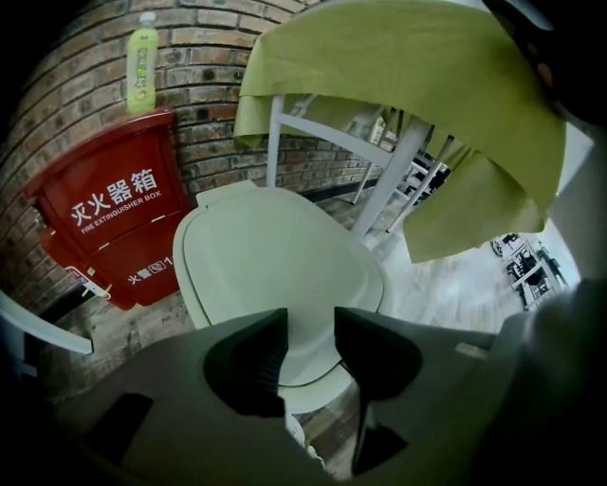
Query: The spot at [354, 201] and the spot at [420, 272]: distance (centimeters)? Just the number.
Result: 67.0
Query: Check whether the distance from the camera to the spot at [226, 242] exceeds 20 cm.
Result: no
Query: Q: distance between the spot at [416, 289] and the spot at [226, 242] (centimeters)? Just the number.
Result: 89.5
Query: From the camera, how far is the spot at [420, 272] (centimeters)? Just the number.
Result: 73.0
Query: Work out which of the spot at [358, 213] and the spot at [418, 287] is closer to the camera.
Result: spot at [418, 287]
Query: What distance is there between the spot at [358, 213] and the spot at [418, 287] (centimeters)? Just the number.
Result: 61.9
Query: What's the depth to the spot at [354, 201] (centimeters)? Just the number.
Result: 103.2
